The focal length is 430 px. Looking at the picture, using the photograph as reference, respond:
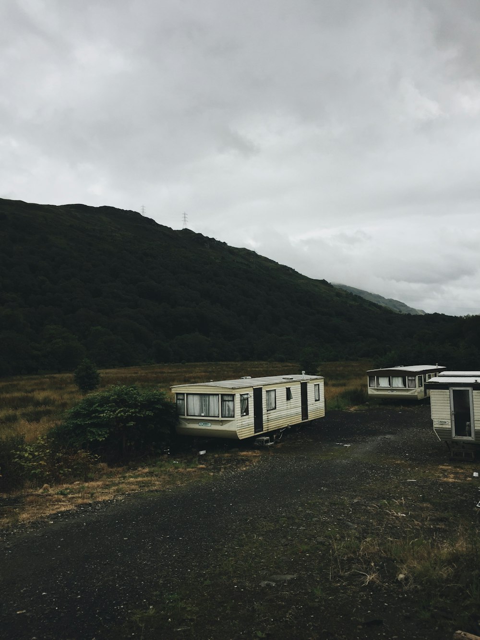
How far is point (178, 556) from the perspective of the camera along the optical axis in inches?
325

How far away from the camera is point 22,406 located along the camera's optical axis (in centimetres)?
2861

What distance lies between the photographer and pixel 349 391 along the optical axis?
3441 cm

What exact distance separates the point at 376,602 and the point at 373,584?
502 millimetres

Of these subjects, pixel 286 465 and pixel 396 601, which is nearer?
pixel 396 601

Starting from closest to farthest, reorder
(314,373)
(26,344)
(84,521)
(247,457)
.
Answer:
(84,521) → (247,457) → (314,373) → (26,344)

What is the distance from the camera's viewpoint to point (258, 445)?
18.5 meters

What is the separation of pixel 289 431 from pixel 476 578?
15.2m

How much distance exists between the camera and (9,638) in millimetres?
5852

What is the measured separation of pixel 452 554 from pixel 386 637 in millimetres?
2528

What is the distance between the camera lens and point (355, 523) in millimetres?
9641

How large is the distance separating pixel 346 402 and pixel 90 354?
183ft

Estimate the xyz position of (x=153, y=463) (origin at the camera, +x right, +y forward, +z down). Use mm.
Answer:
(-3204, 15844, 5308)

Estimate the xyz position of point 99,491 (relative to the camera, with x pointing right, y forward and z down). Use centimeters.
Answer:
(-413, 1255, 502)

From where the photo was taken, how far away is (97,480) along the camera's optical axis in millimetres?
13727

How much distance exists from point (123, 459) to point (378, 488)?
30.4ft

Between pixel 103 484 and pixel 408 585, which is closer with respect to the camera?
pixel 408 585

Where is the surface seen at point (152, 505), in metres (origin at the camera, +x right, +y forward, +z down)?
(-2.27, 11.16, 4.84)

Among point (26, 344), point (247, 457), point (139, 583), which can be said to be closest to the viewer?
point (139, 583)

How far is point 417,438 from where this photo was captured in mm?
19375

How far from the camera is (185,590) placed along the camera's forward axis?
6.98 metres

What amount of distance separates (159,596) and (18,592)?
2.38 metres

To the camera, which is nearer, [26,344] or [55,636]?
[55,636]
